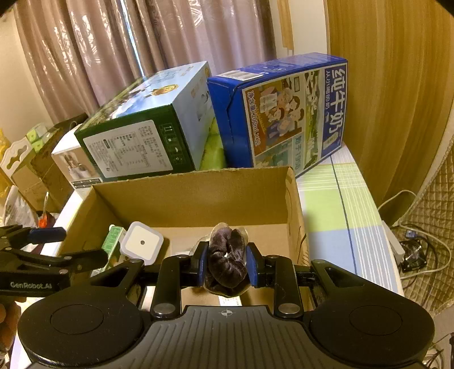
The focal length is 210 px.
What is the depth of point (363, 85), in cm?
38.2
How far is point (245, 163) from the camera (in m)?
0.345
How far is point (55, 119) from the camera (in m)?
1.313
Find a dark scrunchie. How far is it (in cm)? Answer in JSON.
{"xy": [227, 260], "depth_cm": 12.0}
